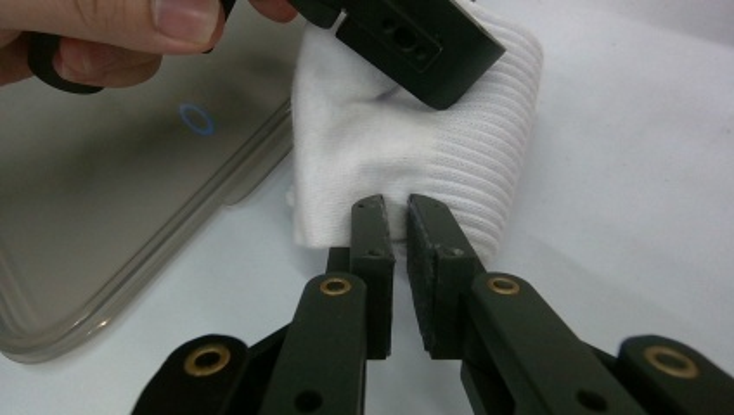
### Tell me if the sock at column 407, row 147 is beyond 8.1in from the camera.
[A] No
[B] Yes
[A]

### Give me the depth of the spot at column 49, row 265.
[A] 6.3in
[B] 3.7in
[C] 10.7in
[A]

### Which is closer: the spot at column 444, row 343, the spot at column 111, row 398?
[A] the spot at column 111, row 398
[B] the spot at column 444, row 343
[B]

### does the spot at column 232, row 308 exceed 8in in distance from the camera
[A] No
[B] Yes
[A]

### Tell me how far into the scene the spot at column 52, row 239 sits, measured from the camera.
[A] 3.2in
[B] 6.5in
[B]

